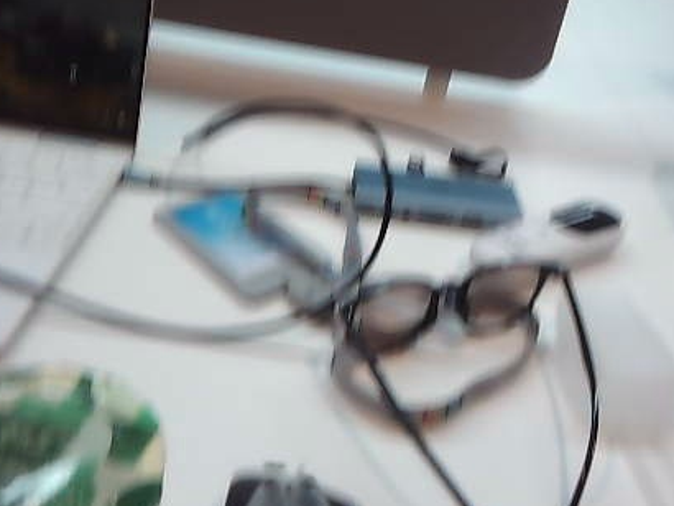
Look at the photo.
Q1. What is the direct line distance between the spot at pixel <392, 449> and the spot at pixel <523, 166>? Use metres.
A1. 0.340

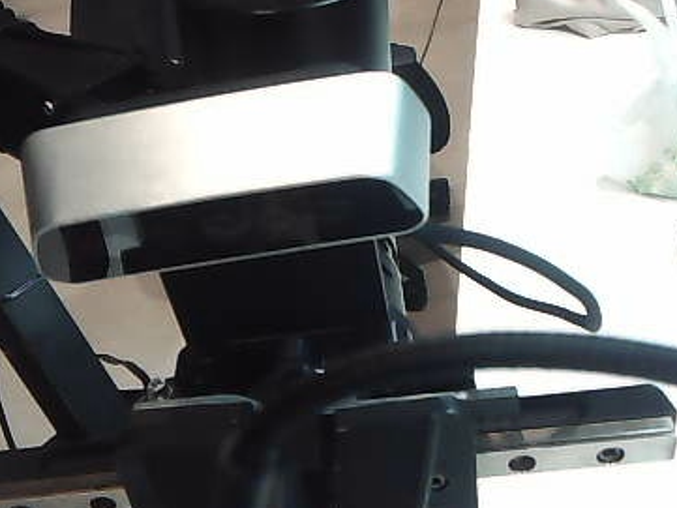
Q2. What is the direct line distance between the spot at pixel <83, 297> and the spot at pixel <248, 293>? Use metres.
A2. 2.065

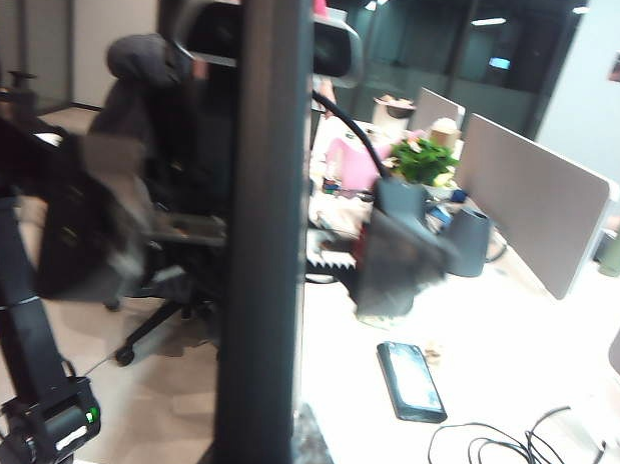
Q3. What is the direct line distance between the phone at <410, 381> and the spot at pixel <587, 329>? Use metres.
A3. 0.607

